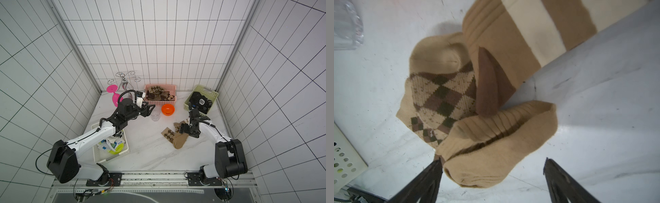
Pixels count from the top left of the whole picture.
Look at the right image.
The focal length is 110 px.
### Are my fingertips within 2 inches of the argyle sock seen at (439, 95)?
no

